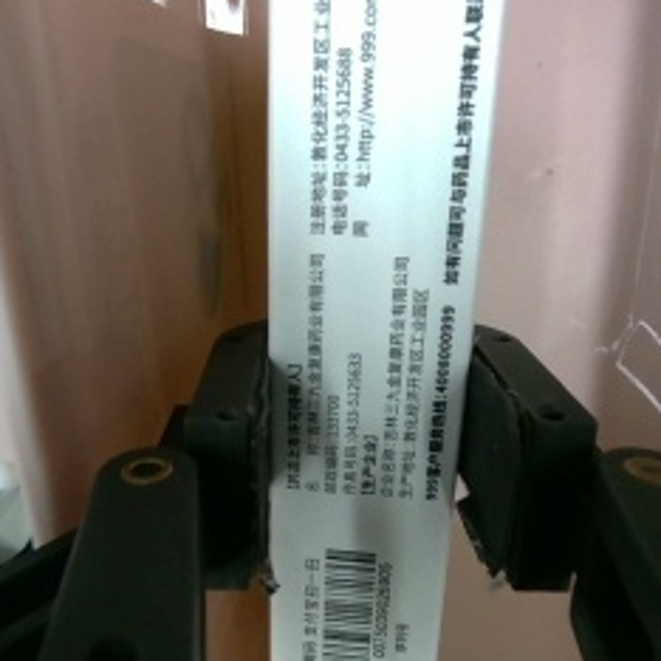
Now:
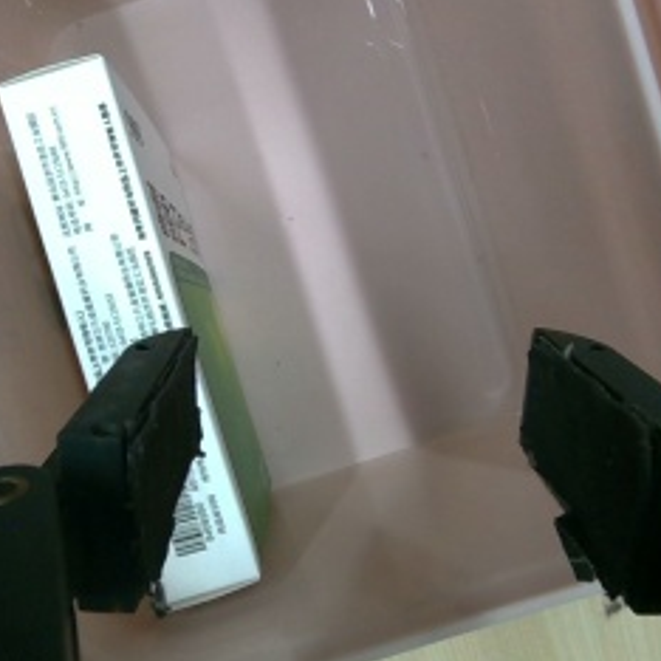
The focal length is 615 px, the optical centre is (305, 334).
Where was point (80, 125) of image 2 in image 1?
[413, 17]
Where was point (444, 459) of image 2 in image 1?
hidden
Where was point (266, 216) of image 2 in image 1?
[520, 158]
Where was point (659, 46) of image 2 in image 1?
out of view
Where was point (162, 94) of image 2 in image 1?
out of view
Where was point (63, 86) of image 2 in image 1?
out of view
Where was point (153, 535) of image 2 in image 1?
on the gripper
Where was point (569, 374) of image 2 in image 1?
on the gripper
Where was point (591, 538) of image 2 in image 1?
on the gripper
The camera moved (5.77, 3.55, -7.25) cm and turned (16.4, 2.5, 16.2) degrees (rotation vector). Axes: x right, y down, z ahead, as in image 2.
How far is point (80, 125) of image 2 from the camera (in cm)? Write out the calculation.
Same point in image 1: (413, 17)
Lens distortion: small
Without the rotation = (413, 17) rotated by (-16.4, -2.5, -16.2) degrees = (317, 203)
Shift in x = 317 - 80 = 237 px
Pixels from centre = 317 - 305 = 12 px
Depth = (focal length · move right - pixels from centre · move ahead) / shift = (615 · 5.77 - 12 · (-7.25)) / 237 = (3548.55 - (-87)) / 237 = 3635.55 / 237 = 15.3 cm
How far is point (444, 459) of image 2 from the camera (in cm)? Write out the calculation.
Same point in image 1: hidden, so can't triangulate
Depth ≈ 22.6 cm
